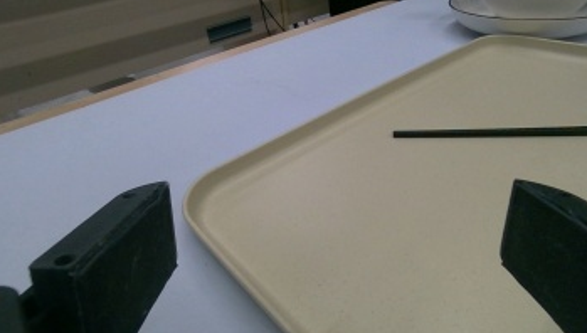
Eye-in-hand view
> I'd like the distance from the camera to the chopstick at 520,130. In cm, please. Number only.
24.3
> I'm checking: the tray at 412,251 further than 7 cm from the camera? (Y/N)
Y
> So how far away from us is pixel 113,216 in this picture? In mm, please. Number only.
76
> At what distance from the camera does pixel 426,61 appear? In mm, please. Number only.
378
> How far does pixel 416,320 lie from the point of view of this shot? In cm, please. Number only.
14.7
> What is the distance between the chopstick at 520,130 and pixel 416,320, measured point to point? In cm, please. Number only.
16.6
